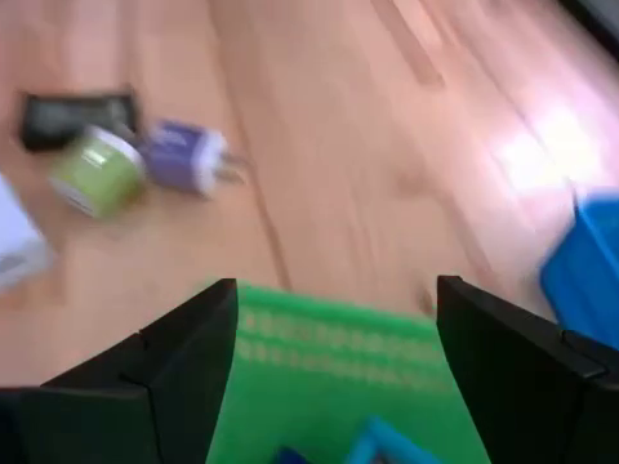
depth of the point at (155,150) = 8.4in
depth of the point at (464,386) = 3.6in
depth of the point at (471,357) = 3.5in
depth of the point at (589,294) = 7.9in
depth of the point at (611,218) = 8.0in
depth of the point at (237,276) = 8.4in
